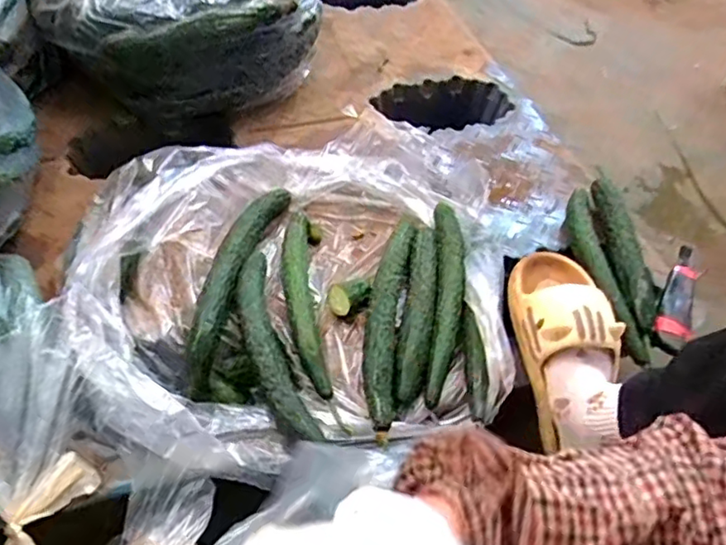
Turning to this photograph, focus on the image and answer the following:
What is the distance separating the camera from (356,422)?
633 mm

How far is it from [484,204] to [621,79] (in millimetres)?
797

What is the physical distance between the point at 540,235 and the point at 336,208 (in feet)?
0.919

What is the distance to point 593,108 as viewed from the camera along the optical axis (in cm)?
128.8

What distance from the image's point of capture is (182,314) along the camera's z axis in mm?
709

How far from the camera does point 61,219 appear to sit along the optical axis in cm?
81.3

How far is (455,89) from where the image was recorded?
1.079 meters

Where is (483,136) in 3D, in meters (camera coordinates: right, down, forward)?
(0.195, -0.220, 0.975)

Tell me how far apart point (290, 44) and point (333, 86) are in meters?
0.155

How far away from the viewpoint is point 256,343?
0.644m

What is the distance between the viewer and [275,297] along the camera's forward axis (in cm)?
73.7

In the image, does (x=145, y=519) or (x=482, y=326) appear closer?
(x=145, y=519)

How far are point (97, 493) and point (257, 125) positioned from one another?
590 millimetres

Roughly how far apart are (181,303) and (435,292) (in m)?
0.302

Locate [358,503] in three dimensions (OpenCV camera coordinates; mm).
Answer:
(-2, 101, 265)

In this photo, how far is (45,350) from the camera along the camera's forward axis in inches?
22.57

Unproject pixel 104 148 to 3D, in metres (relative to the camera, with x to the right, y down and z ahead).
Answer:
(-0.393, -0.188, 0.920)

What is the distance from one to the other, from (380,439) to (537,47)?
3.744 feet

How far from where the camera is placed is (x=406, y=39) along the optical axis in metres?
1.166

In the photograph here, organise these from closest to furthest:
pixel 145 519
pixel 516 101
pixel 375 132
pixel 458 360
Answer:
pixel 145 519, pixel 458 360, pixel 375 132, pixel 516 101

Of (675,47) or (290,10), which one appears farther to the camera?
(675,47)

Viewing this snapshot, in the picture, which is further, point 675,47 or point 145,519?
point 675,47

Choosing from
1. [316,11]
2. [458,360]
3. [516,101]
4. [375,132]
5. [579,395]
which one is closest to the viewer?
[579,395]
